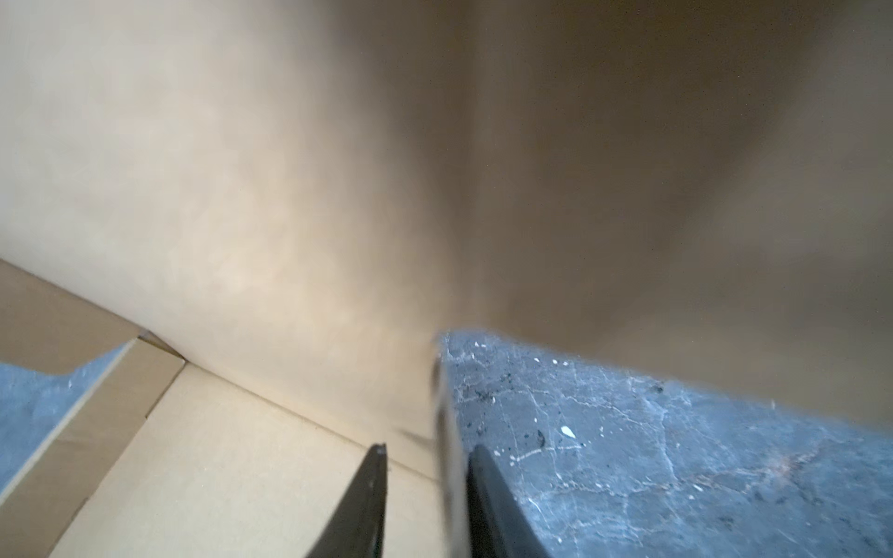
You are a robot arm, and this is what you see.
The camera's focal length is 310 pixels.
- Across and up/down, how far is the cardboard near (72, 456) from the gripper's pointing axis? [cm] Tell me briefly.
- Shift 24.7 cm to the left and 10.9 cm down.
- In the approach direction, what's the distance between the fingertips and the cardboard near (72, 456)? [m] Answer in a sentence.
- The axial distance from the jaws to the cardboard near (72, 456) is 0.077 m.
